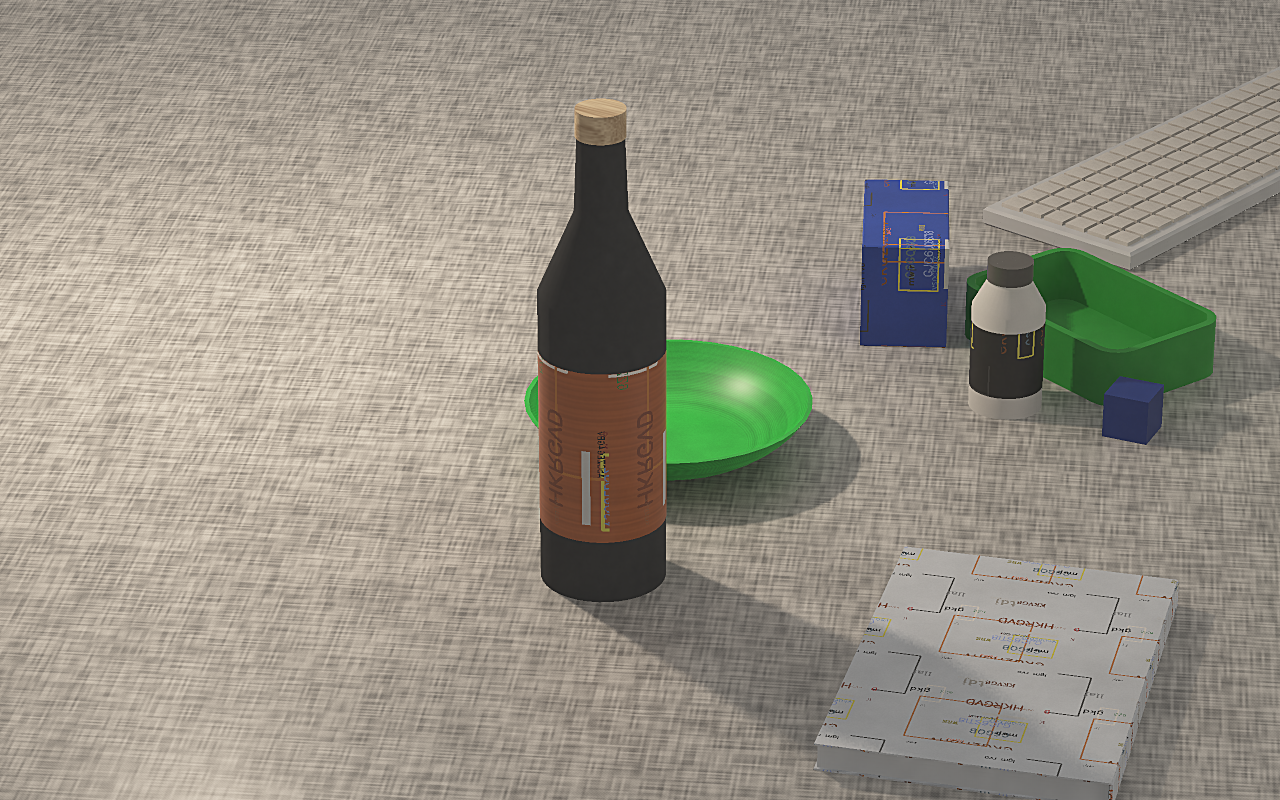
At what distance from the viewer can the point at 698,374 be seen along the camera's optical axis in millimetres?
2662

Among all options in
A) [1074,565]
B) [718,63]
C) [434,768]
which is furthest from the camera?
[718,63]

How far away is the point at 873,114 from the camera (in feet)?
10.277

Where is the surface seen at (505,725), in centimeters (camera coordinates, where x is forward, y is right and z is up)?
(228.5, -7.6, -18.4)

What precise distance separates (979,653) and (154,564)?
1.675ft

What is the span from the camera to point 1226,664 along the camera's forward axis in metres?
2.348

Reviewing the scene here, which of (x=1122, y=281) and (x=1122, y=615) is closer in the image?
(x=1122, y=615)

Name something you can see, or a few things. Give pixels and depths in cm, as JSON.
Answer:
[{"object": "bottle", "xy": [602, 384], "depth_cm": 235.5}]

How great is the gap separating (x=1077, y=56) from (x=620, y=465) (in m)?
0.990

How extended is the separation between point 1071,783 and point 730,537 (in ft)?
1.188

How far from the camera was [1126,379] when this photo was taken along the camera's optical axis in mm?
2627

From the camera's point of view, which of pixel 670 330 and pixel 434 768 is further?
pixel 670 330

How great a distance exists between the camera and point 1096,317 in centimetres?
278.1

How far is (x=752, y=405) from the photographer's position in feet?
8.641

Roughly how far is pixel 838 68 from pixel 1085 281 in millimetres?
491

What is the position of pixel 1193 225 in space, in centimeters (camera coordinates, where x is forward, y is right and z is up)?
(290.5, 39.7, 12.5)

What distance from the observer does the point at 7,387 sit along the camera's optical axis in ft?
8.823

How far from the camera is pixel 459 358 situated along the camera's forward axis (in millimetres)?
2729
